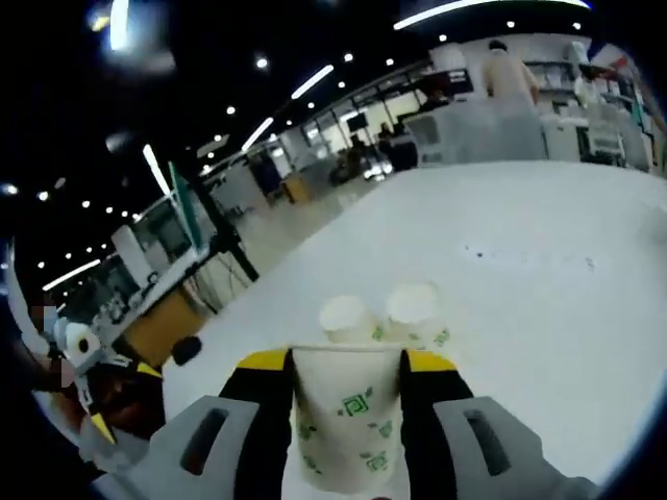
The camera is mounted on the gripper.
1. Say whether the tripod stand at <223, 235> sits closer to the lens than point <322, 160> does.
yes
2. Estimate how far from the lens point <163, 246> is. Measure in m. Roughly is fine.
4.05 m
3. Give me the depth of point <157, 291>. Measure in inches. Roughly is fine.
17 in
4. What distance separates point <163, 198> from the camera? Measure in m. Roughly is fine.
3.85 m
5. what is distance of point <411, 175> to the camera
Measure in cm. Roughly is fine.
90 cm
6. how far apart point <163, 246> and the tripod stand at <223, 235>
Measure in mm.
5339 mm
